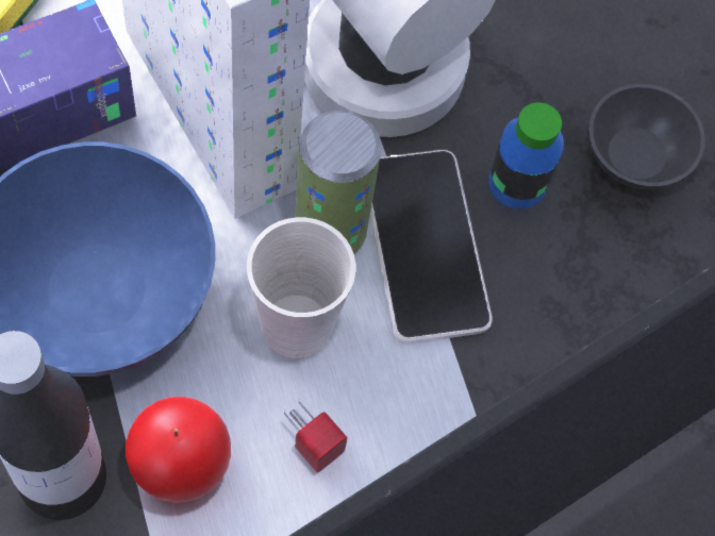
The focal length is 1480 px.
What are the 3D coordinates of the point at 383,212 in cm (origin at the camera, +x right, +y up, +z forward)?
(1.9, 4.1, 107.9)

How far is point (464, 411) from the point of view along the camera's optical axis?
3.380ft

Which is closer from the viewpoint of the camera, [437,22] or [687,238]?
[437,22]

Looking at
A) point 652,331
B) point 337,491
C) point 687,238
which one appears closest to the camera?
point 652,331

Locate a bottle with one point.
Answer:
[42,430]

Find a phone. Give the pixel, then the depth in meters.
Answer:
(428,249), 1.070 meters

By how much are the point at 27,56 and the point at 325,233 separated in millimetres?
256

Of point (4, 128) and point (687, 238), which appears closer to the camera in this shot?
point (4, 128)

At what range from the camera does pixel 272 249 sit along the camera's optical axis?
98.4 centimetres

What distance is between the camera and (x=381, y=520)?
1.812 feet

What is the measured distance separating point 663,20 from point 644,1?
0.073 feet

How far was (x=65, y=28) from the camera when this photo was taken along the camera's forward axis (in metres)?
1.050

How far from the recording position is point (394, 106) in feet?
3.560

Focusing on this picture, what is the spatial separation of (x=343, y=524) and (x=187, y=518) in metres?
0.484

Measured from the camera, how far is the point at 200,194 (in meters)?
1.084

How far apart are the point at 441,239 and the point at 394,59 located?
0.144 m

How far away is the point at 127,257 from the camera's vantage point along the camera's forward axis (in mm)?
1055

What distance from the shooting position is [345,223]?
1.009 meters

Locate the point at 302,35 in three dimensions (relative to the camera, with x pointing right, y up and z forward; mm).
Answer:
(-33, 141, 898)
